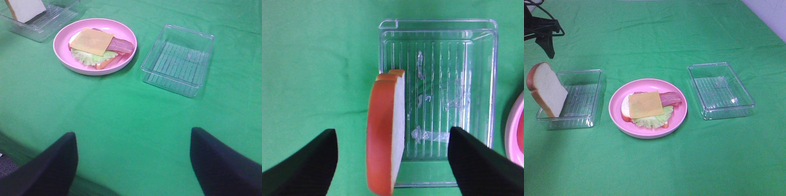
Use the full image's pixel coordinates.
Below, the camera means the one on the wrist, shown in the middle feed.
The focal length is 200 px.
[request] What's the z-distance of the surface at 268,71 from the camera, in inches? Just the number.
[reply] 10.6
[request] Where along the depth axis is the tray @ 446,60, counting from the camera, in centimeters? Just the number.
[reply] 27.7
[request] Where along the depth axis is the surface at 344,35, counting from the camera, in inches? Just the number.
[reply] 10.5
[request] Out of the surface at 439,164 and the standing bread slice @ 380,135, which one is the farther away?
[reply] surface at 439,164
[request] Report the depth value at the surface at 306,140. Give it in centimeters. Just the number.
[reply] 28.2
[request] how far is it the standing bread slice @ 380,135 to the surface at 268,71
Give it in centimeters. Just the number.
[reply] 20.6
